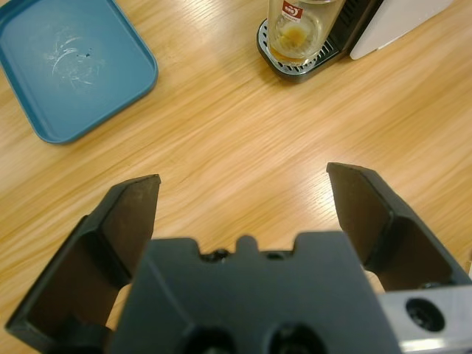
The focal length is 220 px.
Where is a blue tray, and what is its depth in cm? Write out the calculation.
Position in the image: (66, 63)
Opposite edges: (11, 89), (128, 19)
Size in pixels = √((128 − 11)² + (89 − 19)²) = 136 px
Actual size ≈ 17.4 cm
Distance from the camera = focal length × actual size ÷ size in pixels = 220 × 17.4 ÷ 136 = 28.1 cm
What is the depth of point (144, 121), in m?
0.270
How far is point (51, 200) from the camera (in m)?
0.260
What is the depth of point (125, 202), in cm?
8.8
